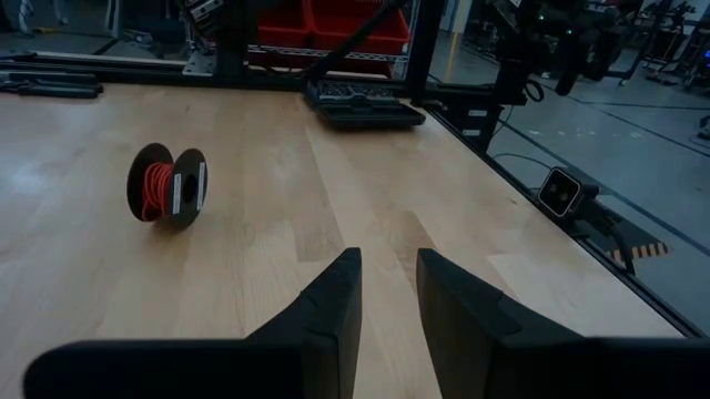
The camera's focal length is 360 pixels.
At what distance from the camera does point (37, 299) appear, in cm? Answer: Approximately 23.4 centimeters.
At what distance from the camera does point (23, 269) appear, in cm? Answer: Approximately 25.3 centimeters.
Compute the depth of point (463, 376) in camera coordinates. Answer in cm. Answer: Approximately 7.1 centimeters.
What depth does the camera see point (154, 304) at, in cm? Answer: Approximately 24.4 centimeters.
